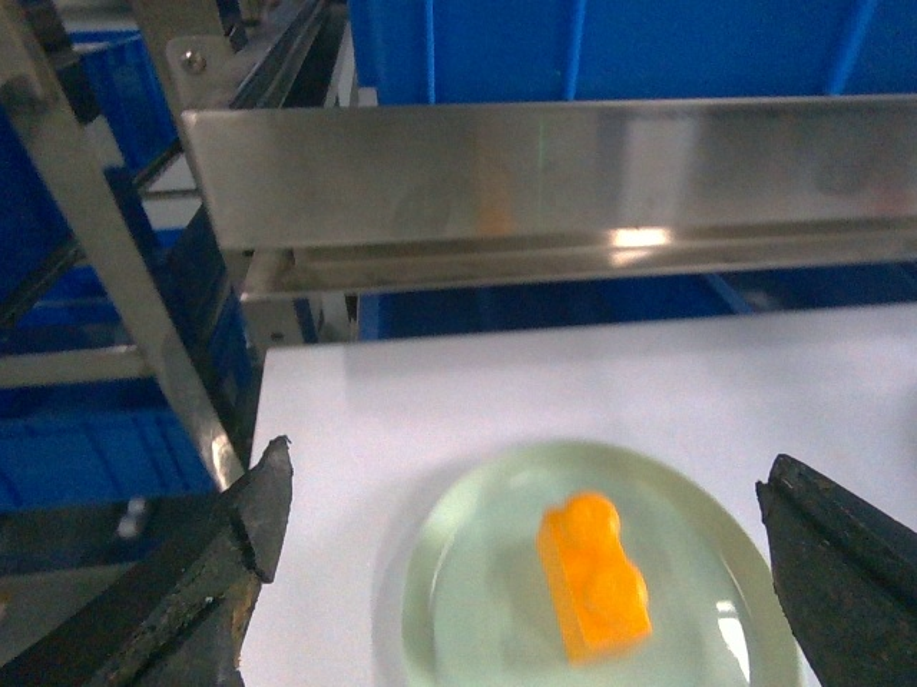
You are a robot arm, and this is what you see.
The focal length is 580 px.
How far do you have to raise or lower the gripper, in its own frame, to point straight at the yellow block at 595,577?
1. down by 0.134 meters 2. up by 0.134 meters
1
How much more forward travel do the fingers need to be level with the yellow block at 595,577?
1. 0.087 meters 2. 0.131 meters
1
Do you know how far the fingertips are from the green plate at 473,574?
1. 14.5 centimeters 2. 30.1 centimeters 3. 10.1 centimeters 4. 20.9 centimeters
4
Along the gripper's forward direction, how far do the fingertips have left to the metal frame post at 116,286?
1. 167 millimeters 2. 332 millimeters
2
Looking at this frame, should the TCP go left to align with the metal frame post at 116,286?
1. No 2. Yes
2
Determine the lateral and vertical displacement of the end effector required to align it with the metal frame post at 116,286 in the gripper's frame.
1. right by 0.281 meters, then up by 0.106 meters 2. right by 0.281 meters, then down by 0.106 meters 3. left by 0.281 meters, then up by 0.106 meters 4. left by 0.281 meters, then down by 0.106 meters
4
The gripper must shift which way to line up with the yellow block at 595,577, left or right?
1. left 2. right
2
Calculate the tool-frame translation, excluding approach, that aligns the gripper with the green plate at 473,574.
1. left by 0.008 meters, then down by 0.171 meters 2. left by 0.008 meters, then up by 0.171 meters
1
